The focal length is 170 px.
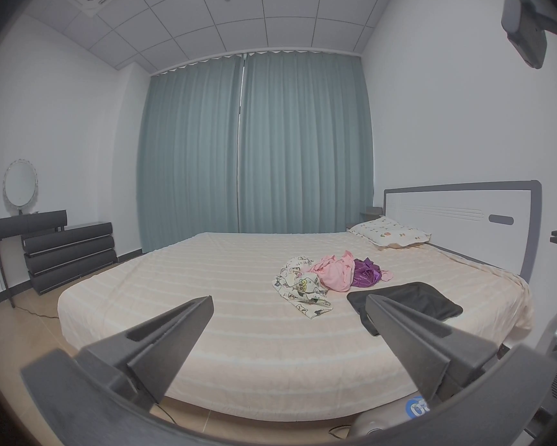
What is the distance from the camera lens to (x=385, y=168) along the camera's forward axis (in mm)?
1579

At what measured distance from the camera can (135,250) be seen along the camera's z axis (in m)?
2.00

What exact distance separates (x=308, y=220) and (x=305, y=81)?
5.941 feet

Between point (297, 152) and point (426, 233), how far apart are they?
5.121ft

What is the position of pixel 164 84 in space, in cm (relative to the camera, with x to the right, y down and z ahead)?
(-181.8, -212.9, 179.9)

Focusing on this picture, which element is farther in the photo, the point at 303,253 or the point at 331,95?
the point at 331,95

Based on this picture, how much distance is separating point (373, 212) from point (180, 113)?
2862 mm

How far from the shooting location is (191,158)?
6.378 feet

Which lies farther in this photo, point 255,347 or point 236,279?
point 236,279

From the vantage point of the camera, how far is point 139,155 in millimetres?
1960

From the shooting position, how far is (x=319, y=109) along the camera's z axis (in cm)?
178.0

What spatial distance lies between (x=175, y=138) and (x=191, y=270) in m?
2.04

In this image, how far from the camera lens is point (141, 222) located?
2091mm

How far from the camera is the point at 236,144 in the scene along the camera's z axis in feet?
6.22

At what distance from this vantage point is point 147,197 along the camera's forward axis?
203.4 centimetres

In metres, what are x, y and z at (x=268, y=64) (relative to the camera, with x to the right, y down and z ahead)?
(-0.164, -2.137, 1.708)

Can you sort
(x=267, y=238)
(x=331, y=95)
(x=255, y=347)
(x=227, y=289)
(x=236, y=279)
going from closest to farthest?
(x=255, y=347), (x=227, y=289), (x=236, y=279), (x=267, y=238), (x=331, y=95)

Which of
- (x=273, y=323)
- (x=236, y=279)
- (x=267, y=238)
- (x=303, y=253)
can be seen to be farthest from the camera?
(x=267, y=238)

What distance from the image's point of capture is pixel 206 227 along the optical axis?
2051 mm

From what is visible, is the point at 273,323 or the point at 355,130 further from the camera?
the point at 355,130

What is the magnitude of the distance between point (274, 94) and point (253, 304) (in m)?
2.26

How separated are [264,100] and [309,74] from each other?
72.6 centimetres

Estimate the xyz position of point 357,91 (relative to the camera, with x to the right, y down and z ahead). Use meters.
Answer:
(1.029, -1.749, 1.705)
